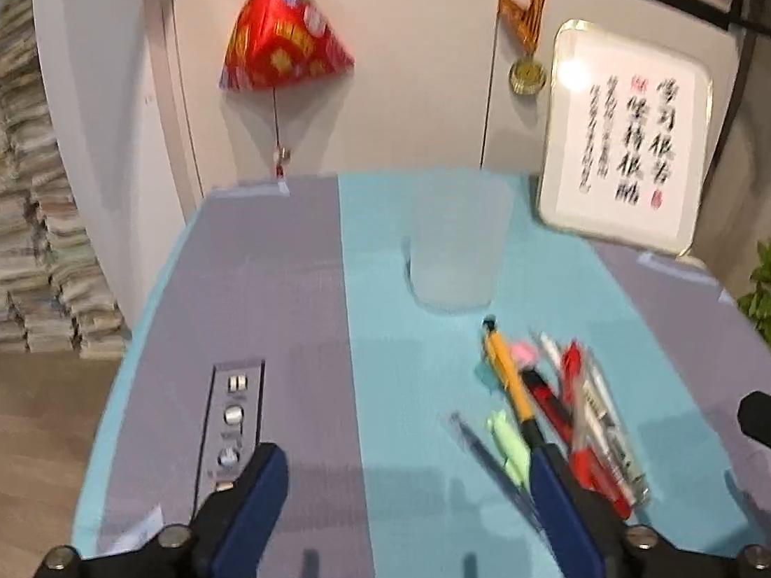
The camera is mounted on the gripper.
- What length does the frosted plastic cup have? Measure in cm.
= 10.7
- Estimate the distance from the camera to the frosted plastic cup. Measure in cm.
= 26.8
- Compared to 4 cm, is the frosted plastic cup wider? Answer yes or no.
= yes
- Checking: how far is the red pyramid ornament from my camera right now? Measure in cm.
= 42.2
